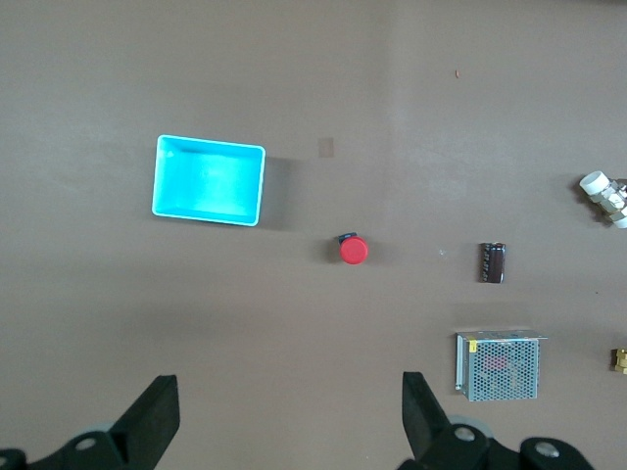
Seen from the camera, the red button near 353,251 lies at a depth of 52.1cm.
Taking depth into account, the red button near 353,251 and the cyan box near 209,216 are 21.2cm apart.
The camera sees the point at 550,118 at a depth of 59.0cm.
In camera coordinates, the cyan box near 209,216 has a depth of 54.6cm.
